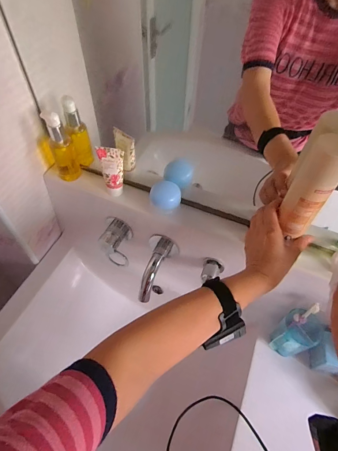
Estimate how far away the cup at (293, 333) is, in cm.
56.5
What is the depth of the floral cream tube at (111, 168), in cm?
53.1
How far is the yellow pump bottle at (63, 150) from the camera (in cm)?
54.7
